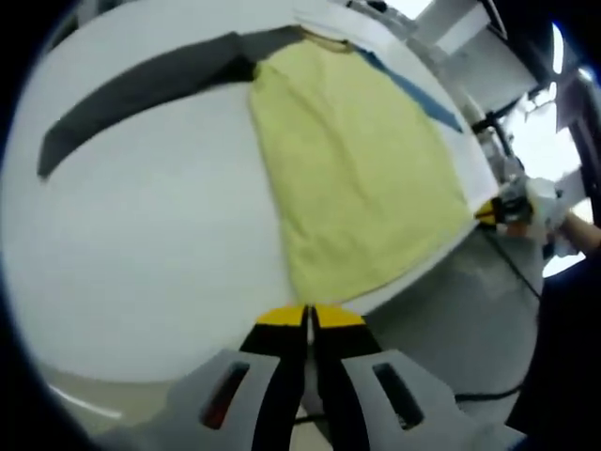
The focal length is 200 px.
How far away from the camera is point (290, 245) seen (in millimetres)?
150

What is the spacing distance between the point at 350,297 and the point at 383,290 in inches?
1.58

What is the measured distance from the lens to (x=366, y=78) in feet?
0.877

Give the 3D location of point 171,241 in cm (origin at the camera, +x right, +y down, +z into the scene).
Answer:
(-9.6, 1.4, 11.5)

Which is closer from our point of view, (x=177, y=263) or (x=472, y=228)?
(x=177, y=263)

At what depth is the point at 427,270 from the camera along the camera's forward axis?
207 millimetres

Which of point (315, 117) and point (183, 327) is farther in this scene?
point (315, 117)

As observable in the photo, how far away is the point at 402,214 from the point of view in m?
0.207

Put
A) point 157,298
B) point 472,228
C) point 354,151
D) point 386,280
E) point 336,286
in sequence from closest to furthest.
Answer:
point 157,298 < point 336,286 < point 386,280 < point 354,151 < point 472,228

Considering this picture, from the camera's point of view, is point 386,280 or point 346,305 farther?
point 386,280

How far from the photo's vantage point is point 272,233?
0.147 m

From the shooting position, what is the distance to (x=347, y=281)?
159mm

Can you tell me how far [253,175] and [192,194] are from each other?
50 millimetres

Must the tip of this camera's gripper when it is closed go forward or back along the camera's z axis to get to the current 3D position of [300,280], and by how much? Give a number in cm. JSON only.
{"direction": "forward", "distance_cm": 2.1}

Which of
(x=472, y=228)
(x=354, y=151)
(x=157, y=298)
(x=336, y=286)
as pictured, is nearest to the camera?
(x=157, y=298)

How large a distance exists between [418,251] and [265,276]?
0.566ft

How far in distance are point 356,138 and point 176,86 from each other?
8.24 inches

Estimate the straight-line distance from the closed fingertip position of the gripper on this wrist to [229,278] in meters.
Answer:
0.053

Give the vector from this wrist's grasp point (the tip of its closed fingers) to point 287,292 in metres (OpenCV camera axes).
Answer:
(-0.012, 0.002, 0.015)

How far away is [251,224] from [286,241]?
30mm

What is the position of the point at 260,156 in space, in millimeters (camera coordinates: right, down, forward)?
(-40, -54, 160)

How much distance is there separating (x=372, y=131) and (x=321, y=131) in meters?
0.079

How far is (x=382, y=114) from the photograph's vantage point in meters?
0.244

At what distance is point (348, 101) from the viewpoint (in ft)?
0.725

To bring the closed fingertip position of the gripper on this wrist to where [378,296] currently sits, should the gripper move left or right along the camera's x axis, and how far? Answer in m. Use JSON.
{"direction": "right", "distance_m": 0.069}

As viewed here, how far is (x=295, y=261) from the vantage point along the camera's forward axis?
14.7cm

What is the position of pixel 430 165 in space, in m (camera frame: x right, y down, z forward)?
(0.194, -0.087, 0.266)
